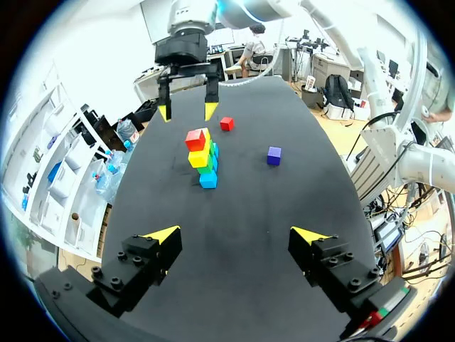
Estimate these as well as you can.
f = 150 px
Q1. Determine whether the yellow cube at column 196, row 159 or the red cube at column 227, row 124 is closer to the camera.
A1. the yellow cube

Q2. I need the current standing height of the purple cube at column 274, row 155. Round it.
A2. 3 centimetres

